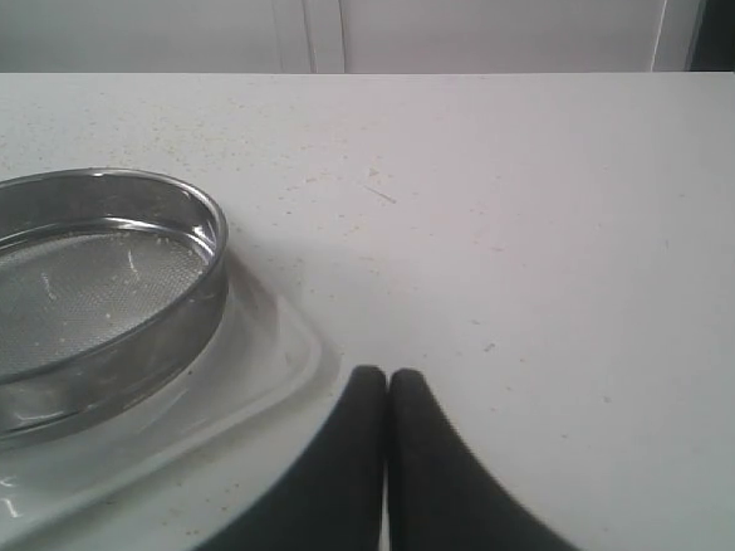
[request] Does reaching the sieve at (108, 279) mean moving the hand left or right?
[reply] left
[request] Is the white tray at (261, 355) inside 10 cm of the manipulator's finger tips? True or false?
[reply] false
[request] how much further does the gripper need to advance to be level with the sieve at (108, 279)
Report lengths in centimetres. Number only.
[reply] 26.6
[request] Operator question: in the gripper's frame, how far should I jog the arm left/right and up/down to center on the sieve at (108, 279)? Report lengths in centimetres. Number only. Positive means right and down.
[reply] (-17.4, 8.6)
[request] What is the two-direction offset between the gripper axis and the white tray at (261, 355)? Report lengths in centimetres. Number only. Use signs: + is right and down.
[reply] (-7.0, 11.3)
